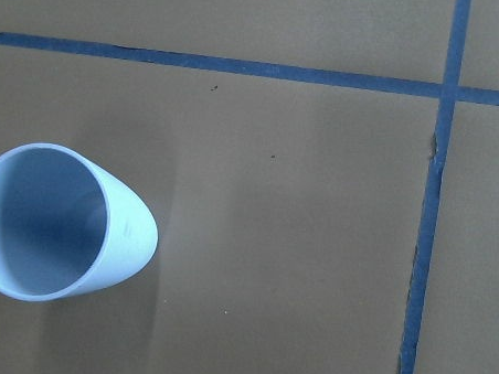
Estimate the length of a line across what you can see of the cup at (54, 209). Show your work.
Actual size ≈ 7.8 cm
Opposite edges: (38, 144), (76, 294)
Apparent size = √((76 - 38)² + (294 - 144)²) = 155 px
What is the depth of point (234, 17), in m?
0.36
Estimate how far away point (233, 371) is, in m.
0.34
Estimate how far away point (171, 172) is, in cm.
35.8
